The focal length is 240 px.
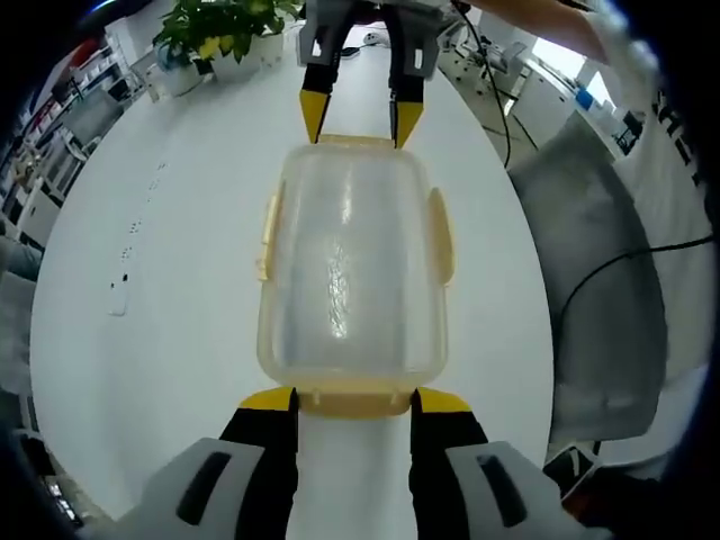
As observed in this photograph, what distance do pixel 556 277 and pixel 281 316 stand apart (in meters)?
0.370

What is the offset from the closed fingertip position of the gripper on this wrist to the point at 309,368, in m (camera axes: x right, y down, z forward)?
(-0.034, 0.020, 0.050)

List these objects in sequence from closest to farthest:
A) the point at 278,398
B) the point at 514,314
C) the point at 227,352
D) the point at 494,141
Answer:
the point at 278,398, the point at 227,352, the point at 514,314, the point at 494,141

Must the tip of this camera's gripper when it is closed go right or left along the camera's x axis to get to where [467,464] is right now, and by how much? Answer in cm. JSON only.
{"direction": "right", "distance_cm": 3.5}

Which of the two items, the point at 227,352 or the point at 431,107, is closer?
the point at 227,352

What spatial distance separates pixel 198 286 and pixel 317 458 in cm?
21.7

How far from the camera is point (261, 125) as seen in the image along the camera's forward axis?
316 millimetres

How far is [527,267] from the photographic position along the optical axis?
0.261 metres

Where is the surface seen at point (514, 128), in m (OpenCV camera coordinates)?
(1.710, -1.623, 1.765)

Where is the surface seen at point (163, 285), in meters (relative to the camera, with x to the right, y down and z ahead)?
(-0.233, 0.008, 0.218)

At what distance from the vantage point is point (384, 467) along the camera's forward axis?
0.577 ft

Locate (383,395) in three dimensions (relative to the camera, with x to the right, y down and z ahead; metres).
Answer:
(0.013, 0.057, 0.106)

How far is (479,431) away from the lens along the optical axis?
0.212 feet

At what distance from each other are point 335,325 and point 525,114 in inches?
123.41

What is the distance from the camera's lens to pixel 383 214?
216 mm

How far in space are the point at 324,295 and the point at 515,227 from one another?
0.930ft

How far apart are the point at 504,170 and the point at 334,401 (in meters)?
0.425

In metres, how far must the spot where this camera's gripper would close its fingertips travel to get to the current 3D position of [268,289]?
0.108

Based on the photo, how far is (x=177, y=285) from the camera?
0.219 metres

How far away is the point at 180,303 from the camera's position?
213 mm

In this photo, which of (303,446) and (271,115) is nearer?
(303,446)

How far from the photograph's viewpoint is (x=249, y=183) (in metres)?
0.271

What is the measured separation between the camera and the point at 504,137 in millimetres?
1645

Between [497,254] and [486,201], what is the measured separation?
8.4cm

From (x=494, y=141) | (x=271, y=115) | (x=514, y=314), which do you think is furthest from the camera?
(x=494, y=141)

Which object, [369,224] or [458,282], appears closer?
[369,224]

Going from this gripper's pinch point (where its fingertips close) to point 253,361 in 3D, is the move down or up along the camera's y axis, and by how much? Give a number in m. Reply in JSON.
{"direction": "down", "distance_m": 0.029}
